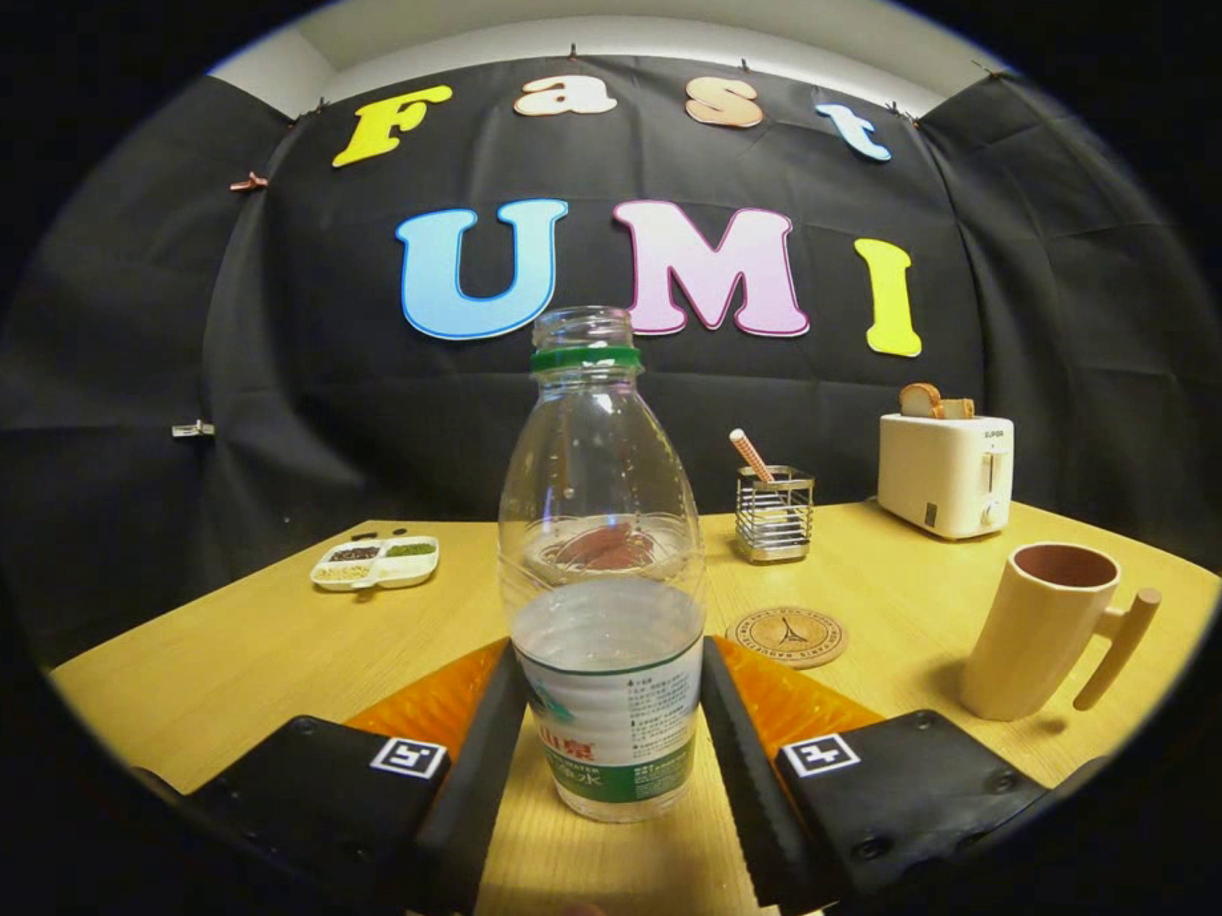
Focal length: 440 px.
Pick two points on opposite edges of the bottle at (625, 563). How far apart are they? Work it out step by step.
Actual span ≈ 5.4 cm
Edges: (500, 566), (702, 562)
Span in pixels = √((702 − 500)² + (566 − 562)²) = 202 px
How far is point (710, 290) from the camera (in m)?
0.649
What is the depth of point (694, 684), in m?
0.114
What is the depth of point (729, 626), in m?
0.274
